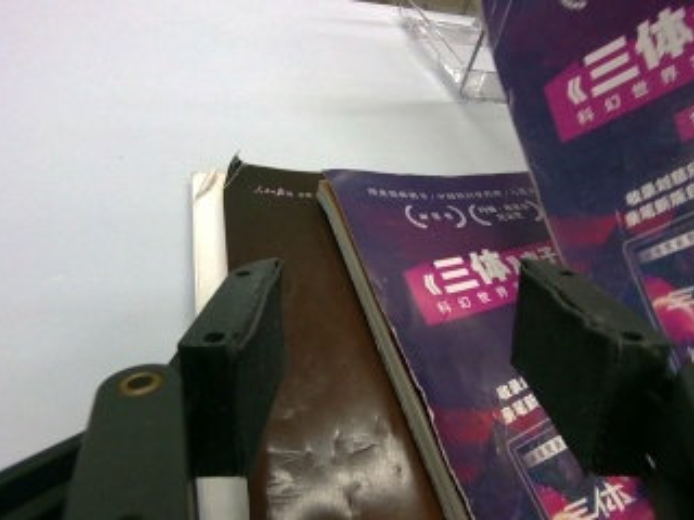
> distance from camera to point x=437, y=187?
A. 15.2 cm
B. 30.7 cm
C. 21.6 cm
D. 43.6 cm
C. 21.6 cm
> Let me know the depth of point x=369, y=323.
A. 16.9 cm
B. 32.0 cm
A. 16.9 cm
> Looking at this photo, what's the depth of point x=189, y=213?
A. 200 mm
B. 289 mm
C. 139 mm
A. 200 mm
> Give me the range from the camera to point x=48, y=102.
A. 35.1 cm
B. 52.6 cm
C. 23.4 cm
C. 23.4 cm
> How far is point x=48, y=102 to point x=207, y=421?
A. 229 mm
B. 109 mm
A. 229 mm
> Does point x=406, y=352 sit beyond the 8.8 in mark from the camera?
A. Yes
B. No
B. No
